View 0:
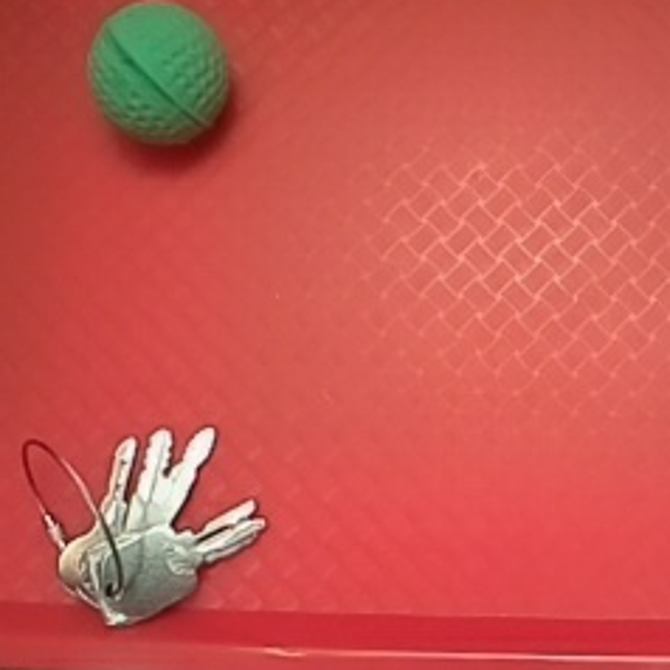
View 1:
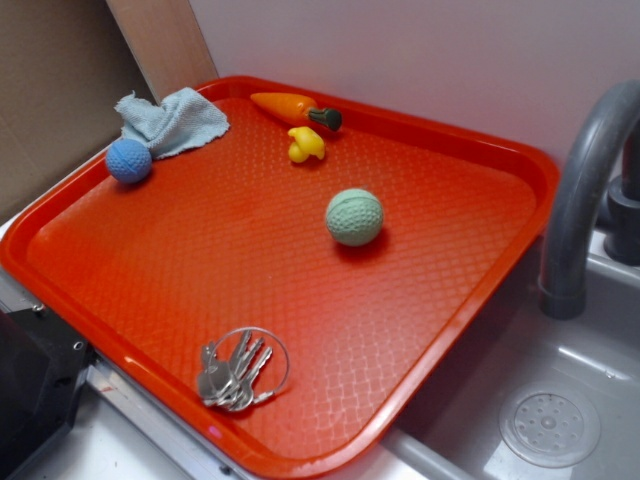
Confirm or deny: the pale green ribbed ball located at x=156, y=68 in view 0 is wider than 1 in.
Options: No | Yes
Yes
